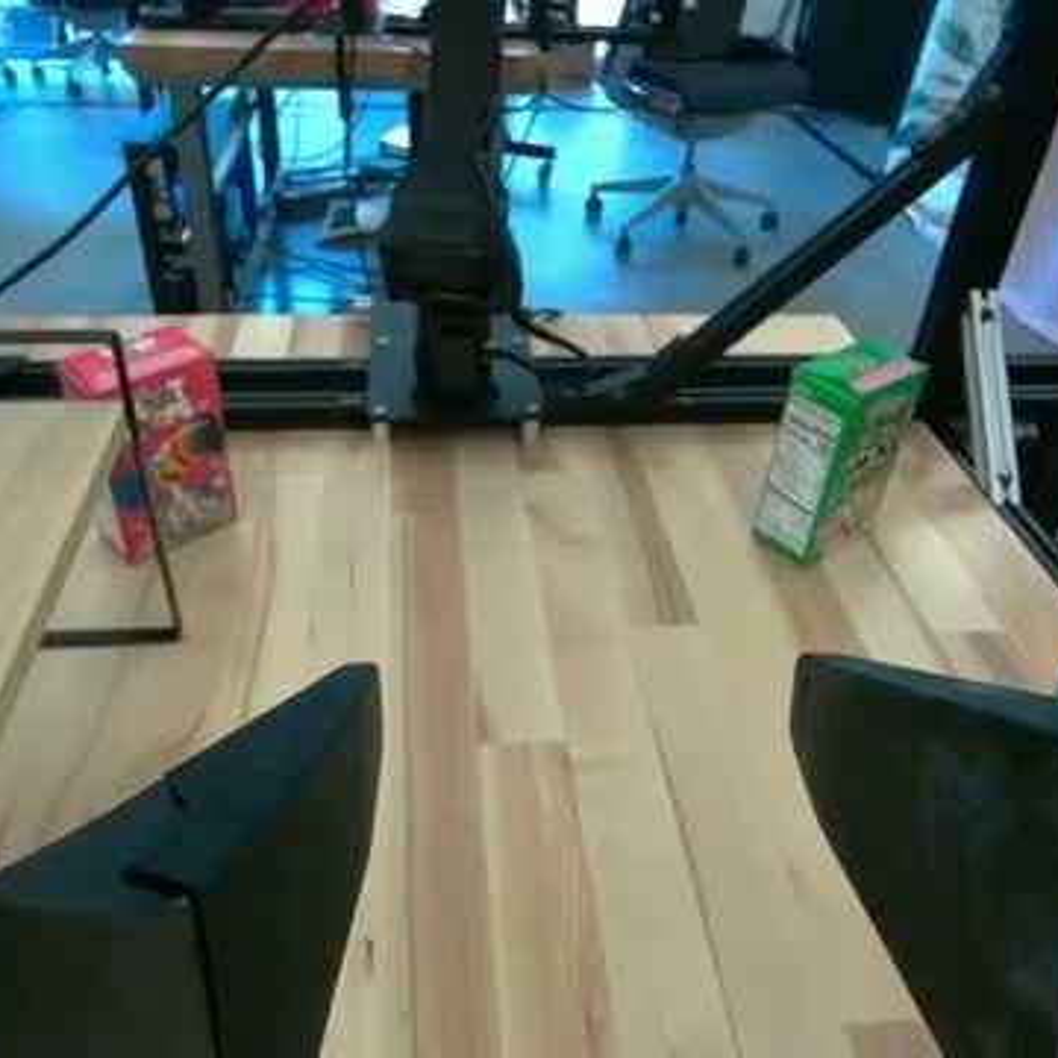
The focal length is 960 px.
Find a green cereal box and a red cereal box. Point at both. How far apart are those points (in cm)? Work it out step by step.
Green cereal box: pixel (850, 386), depth ≈ 52.8 cm
Red cereal box: pixel (171, 362), depth ≈ 51.6 cm
Difference across the image ≈ 37.3 cm
Depth difference = 52.8 - 51.6 = 1.2 cm
Total distance = sqrt(difference across the image^2 + depth difference^2) = sqrt(37.3^2 + 1.2^2) = 37.3 cm
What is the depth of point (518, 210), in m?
3.720
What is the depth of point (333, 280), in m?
2.804
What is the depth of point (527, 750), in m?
0.469
